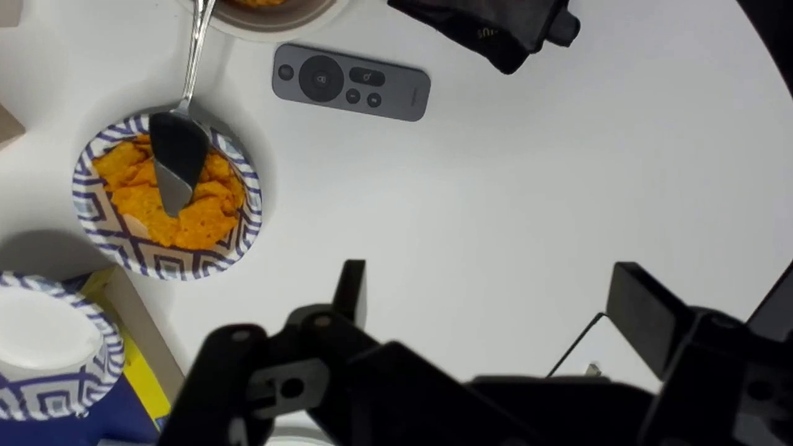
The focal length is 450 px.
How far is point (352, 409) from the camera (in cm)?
9.7
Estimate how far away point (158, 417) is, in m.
0.468
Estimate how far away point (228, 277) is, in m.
0.471
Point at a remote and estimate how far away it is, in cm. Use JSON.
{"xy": [397, 105], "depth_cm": 42.3}
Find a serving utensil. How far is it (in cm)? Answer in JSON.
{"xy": [180, 148], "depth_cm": 36.8}
